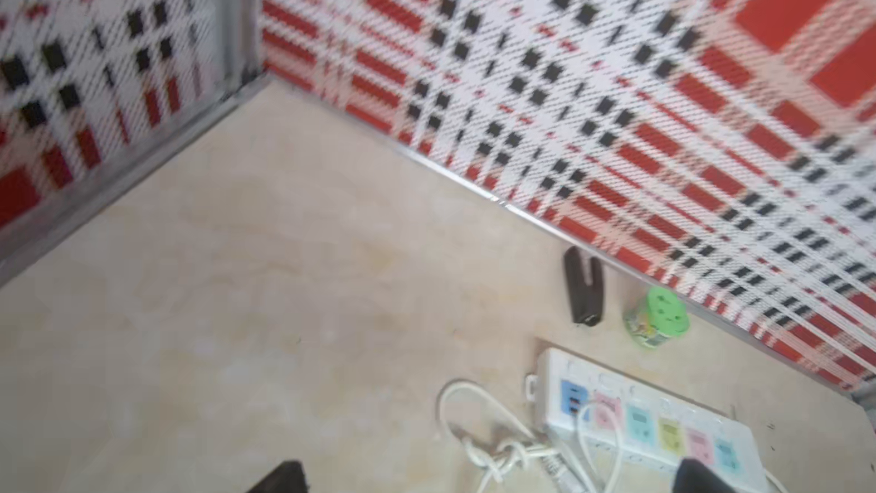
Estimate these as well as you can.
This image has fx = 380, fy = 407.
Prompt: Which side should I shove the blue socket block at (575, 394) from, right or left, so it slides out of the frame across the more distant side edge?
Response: Right.

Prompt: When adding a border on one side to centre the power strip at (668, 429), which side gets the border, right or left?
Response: Right.

